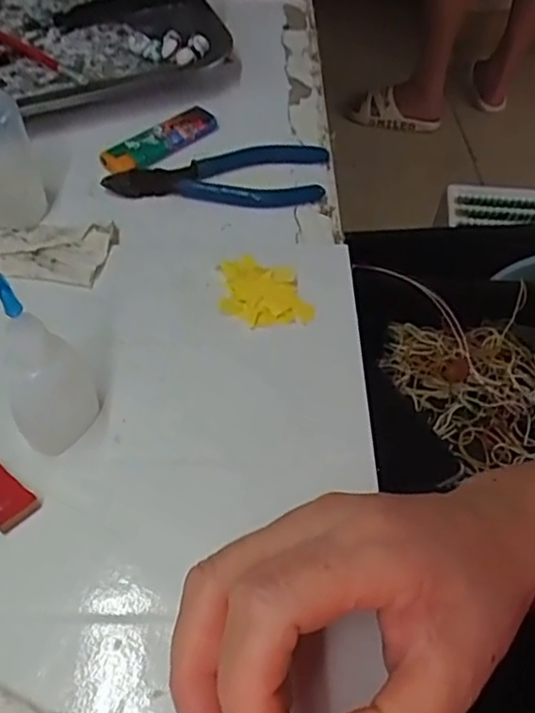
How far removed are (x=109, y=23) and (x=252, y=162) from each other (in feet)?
0.62

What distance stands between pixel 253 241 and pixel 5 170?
0.461ft

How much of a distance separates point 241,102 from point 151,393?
241mm

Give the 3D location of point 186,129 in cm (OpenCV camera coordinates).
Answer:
(-5.1, -14.1, 43.1)

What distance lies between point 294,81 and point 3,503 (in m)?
0.35

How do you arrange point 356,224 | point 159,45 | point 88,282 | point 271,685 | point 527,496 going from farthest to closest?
point 356,224, point 159,45, point 88,282, point 527,496, point 271,685

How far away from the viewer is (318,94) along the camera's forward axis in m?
0.47

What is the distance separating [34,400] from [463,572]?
17.2 centimetres

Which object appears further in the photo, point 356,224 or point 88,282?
point 356,224

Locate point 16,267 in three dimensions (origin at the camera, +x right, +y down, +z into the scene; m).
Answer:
(-0.130, -0.046, 0.353)

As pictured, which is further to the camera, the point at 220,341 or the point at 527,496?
the point at 220,341

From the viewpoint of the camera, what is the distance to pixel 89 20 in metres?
0.51

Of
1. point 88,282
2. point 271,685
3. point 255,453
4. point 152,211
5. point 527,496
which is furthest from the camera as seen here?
point 152,211

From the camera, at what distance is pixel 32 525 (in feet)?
0.87

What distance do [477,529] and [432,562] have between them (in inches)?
1.33

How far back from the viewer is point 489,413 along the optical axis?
2.052ft

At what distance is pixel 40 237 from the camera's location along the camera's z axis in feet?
1.20

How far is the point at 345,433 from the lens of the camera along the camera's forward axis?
0.978 feet

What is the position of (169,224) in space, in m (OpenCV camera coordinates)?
(-0.056, -0.075, 0.392)

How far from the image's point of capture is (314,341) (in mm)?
326

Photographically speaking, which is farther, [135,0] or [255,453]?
[135,0]

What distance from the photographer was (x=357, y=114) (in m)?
1.64

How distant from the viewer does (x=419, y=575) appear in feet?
0.62
